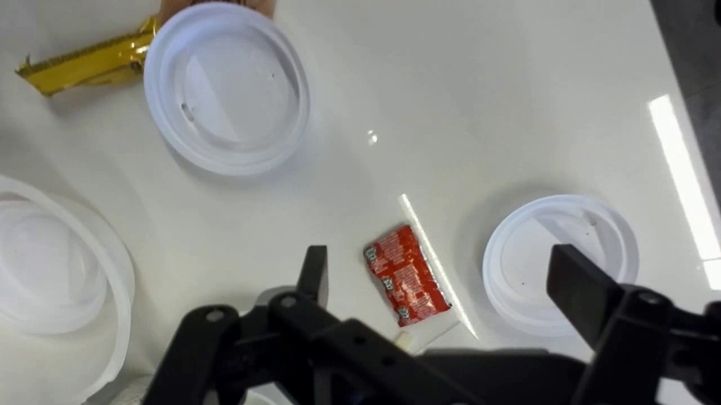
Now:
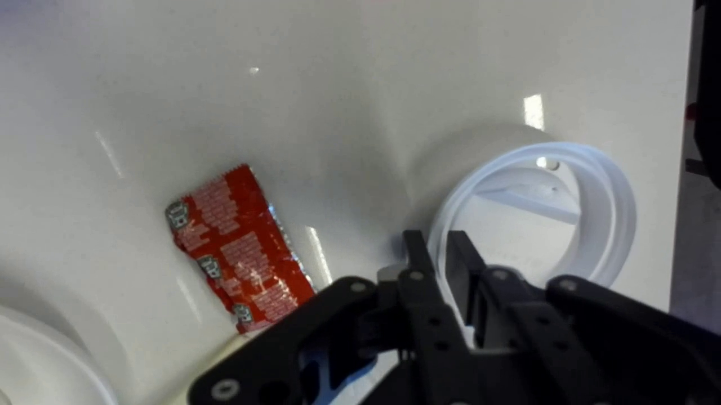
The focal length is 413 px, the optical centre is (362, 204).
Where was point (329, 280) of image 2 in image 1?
[453, 296]
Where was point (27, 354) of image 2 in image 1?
hidden
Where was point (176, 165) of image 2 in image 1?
[368, 228]
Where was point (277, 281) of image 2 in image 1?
[424, 294]
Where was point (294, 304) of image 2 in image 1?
[433, 308]
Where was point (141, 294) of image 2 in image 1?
[349, 301]
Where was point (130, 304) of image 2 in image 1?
[344, 307]
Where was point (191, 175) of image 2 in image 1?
[376, 232]
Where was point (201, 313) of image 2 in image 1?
[382, 314]
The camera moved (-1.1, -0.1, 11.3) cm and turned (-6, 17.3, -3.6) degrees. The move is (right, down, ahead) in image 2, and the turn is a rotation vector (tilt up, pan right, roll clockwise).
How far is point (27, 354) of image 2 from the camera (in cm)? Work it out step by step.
Same point in image 1: hidden, so can't triangulate
Estimated depth ≈ 15.4 cm
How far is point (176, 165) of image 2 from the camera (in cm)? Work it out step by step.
Same point in image 1: (368, 228)
Lens distortion: small
Without the rotation = (368, 228) rotated by (6, -17.3, 3.6) degrees = (240, 181)
Disparity in x = 240 - 176 = 64 px
Pixels from centre = 240 - 362 = -122 px
Depth = (focal length × move right - pixels from centre × move ahead) / disparity = (413 × (-1.1) - (-122) × 11.3) / 64 = (-454.3 - (-1378.6)) / 64 = 924.3 / 64 = 14.4 cm
